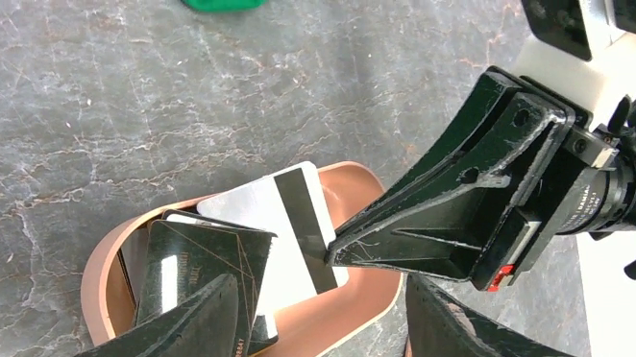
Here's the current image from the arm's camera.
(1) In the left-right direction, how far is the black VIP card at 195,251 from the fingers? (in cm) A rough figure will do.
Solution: Estimate: 5 cm left.
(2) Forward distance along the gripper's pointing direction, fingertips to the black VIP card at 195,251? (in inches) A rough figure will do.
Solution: The black VIP card at 195,251: 1 in.
